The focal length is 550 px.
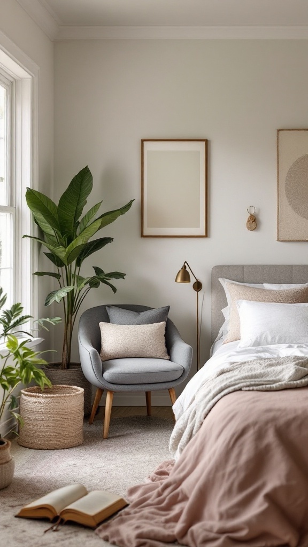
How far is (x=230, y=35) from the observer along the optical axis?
454cm

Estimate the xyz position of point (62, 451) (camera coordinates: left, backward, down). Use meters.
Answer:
(0.58, -3.46, 1.13)

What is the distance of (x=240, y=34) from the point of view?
4.54 metres

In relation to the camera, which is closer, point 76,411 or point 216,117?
point 76,411

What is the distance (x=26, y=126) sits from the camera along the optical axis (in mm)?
4031

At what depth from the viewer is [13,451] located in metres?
3.46

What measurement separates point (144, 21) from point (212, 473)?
11.8ft

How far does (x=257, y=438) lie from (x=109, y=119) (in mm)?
3179

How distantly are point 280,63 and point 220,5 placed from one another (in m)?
0.76

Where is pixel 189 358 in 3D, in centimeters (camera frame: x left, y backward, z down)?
(-24, -380, 59)

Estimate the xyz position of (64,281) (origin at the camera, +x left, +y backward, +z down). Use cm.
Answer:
(76, -468, 7)

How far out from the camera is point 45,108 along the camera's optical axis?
4414mm

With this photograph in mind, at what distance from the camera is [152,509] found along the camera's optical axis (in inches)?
95.6

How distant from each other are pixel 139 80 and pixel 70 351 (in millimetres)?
2358

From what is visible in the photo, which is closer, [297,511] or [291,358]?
[297,511]

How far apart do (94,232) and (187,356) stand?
112cm

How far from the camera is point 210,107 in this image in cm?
459

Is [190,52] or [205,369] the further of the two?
[190,52]

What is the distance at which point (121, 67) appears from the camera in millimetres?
4598

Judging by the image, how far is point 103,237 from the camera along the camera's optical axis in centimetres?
459

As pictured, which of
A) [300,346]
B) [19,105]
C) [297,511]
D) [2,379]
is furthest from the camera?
[19,105]

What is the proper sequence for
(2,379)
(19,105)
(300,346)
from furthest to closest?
(19,105), (300,346), (2,379)

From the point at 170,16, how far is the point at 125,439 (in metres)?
3.25
